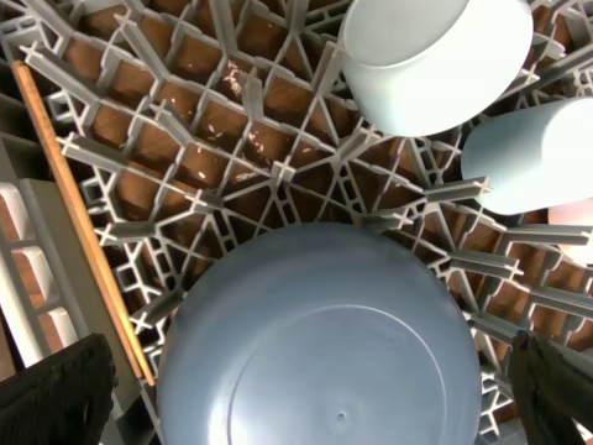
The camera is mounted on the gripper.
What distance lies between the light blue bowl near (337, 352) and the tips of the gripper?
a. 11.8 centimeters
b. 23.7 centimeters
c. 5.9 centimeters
a
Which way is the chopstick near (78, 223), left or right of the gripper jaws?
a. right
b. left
b
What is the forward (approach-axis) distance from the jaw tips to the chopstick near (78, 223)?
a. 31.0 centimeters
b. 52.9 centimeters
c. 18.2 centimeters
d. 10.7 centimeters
c
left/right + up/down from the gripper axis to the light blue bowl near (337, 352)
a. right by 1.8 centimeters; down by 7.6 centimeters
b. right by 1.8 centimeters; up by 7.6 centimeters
a
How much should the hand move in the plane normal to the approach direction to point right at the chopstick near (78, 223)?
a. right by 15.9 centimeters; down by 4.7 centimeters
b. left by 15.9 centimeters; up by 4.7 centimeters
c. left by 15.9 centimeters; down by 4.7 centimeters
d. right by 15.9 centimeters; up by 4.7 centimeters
c
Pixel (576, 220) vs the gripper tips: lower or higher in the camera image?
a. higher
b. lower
a
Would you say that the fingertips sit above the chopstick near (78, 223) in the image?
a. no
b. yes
a
